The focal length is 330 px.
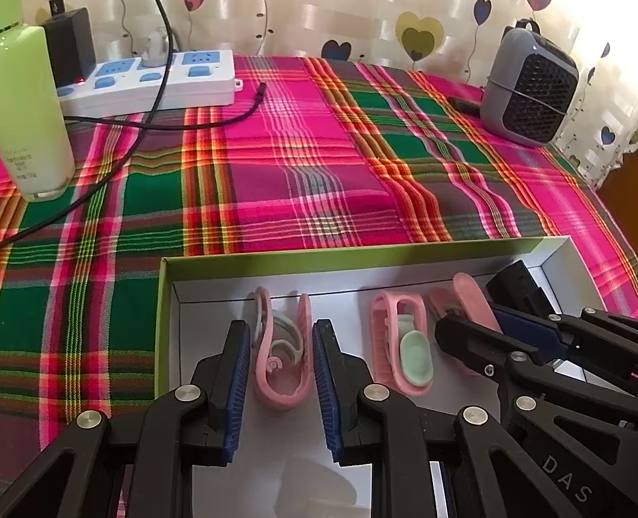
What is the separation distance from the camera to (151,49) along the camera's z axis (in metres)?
0.213

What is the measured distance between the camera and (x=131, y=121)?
197 mm

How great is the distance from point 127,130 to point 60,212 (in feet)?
0.296

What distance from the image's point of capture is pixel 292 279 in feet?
0.444

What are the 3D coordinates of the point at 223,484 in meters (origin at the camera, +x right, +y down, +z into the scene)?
(-0.033, 0.086, 0.098)

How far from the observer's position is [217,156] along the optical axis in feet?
0.652

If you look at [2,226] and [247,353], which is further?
[2,226]

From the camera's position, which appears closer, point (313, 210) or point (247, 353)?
point (247, 353)

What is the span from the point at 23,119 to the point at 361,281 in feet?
0.650

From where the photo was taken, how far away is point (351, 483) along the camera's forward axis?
0.108 metres

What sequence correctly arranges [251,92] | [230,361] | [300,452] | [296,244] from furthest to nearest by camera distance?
[251,92] → [296,244] → [300,452] → [230,361]

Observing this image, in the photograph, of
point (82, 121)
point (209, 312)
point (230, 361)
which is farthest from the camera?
point (82, 121)

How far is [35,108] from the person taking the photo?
0.366 ft

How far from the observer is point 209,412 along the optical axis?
0.071 meters

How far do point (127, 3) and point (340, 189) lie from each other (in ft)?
1.155

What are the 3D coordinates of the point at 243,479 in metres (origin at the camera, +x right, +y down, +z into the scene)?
(-0.026, 0.084, 0.101)

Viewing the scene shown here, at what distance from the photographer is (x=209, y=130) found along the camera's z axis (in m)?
0.214

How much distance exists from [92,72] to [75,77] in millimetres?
23

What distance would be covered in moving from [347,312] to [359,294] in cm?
1.1

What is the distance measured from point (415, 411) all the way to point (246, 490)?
0.245 ft

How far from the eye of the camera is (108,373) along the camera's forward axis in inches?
4.34

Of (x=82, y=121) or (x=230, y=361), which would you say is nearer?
(x=230, y=361)

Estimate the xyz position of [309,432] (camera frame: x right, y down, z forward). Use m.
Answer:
(-0.002, 0.069, 0.117)
